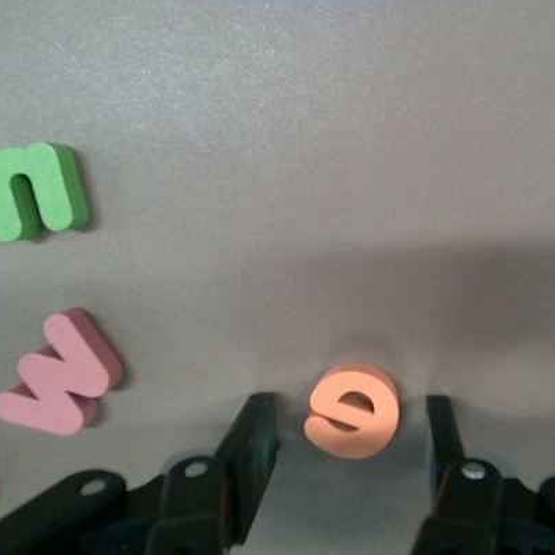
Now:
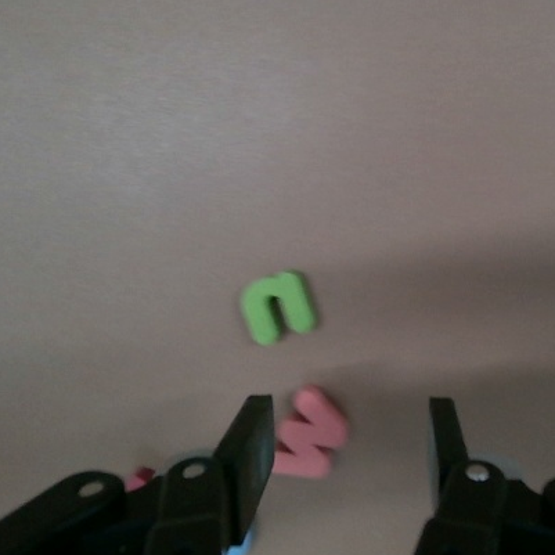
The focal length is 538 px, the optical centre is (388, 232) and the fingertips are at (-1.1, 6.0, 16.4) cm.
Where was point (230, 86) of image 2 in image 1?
out of view
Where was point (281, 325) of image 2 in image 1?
[34, 217]
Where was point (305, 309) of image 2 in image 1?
[67, 198]
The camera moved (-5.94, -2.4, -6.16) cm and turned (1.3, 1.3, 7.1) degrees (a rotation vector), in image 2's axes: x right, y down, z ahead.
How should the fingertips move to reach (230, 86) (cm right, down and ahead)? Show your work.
In image 1: out of view, so can't triangulate
Depth ≈ 20.2 cm
Right of the camera = (x − centre x) × depth / focal length = (230 − 388) × 20.2 / 538 = -5.9 cm
Down from the camera = (y − centre y) × depth / focal length = (86 − 232) × 20.2 / 538 = -5.5 cm
Offset = (right, down, depth) − fingertips = (-5.9, -5.5, 20.2) − (-1.1, 6.0, 16.4) = (-4.8, -11.5, 3.8) cm
Between the fingers? no
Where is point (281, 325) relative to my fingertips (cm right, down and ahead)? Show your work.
In image 1: (34, 217)
Lens distortion: small
With the camera's turn undone = (34, 217) rotated by (-1.3, -1.3, -7.1) degrees = (18, 274)
Disparity in x = 18 − 281 = -263 px
Pixels from centre = 18 − 388 = -370 px
Depth = (focal length × move right − pixels from centre × move ahead) / disparity = (538 × (-5.94) − (-370) × (-6.16)) / (-263) = (-3195.72 − 2279.2) / (-263) = -5474.92 / (-263) = 20.8 cm
Right of the camera = (x − centre x) × depth / focal length = (281 − 388) × 20.8 / 538 = -4.1 cm
Down from the camera = (y − centre y) × depth / focal length = (325 − 232) × 20.8 / 538 = 3.6 cm
Offset = (right, down, depth) − fingertips = (-4.1, 3.6, 20.8) − (-1.1, 6.0, 16.4) = (-3.0, -2.4, 4.4) cm
Between the fingers? no
